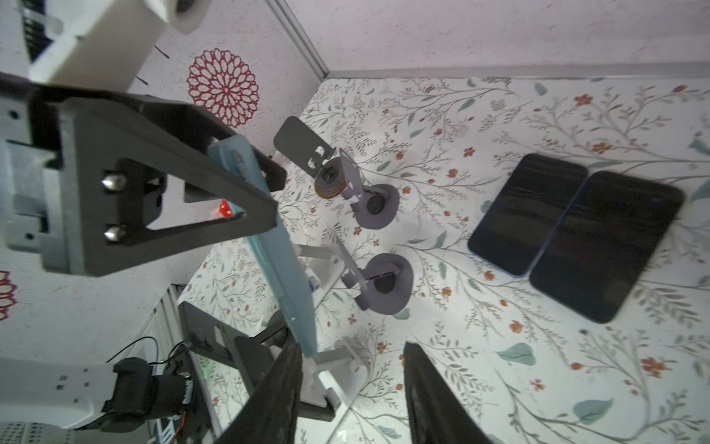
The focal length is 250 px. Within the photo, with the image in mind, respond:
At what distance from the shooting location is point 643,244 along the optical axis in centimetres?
23.5

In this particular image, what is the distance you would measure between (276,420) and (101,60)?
0.160 metres

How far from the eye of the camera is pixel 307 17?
634mm

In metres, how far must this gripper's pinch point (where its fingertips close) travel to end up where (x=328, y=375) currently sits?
0.297

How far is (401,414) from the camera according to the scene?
287mm

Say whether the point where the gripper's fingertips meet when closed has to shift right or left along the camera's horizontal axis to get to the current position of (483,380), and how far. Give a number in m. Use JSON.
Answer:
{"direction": "right", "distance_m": 0.140}

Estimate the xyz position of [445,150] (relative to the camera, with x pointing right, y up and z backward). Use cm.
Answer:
(15.2, 9.9, -40.7)

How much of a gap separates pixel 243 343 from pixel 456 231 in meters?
0.286

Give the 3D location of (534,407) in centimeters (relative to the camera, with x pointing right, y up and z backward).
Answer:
(17.3, -17.0, -23.5)

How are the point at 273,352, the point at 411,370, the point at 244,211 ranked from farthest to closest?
the point at 273,352, the point at 244,211, the point at 411,370

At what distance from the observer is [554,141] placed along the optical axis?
0.325 metres

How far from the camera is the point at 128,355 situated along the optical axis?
2.160 ft

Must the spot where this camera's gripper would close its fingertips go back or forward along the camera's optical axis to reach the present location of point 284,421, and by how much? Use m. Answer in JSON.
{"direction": "back", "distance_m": 0.019}

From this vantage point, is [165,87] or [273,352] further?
[165,87]

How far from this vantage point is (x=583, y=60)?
0.363 meters

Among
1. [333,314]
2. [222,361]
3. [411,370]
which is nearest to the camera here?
[411,370]

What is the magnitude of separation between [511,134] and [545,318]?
0.237 metres

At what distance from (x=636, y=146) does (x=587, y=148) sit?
0.041 meters

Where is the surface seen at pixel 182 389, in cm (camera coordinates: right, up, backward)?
(-31.0, -29.7, -45.1)

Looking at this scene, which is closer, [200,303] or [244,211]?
[244,211]

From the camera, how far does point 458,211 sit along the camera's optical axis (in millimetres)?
353

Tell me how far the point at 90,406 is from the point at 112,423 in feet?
0.190

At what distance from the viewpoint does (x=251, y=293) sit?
0.507 meters

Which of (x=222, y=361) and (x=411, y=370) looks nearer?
(x=411, y=370)

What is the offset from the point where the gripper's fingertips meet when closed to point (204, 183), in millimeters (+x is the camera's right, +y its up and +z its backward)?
(-62, 63, -11)

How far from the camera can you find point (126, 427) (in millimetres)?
382

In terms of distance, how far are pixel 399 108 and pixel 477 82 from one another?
143mm
